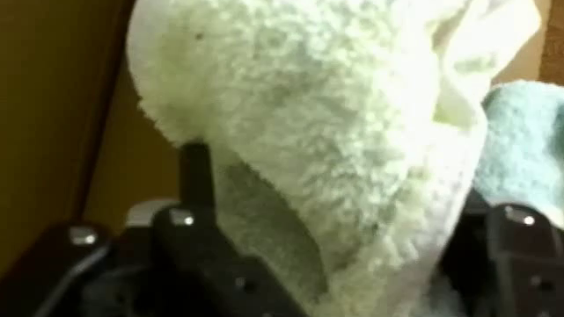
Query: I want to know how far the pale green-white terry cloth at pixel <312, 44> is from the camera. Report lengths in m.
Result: 0.130
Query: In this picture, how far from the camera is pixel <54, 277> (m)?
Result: 0.102
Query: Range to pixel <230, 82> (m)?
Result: 0.136
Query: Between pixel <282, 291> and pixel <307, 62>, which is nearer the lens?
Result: pixel <282, 291>
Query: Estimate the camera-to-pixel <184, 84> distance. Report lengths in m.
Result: 0.141
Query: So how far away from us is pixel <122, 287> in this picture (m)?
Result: 0.114
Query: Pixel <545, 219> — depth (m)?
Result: 0.129
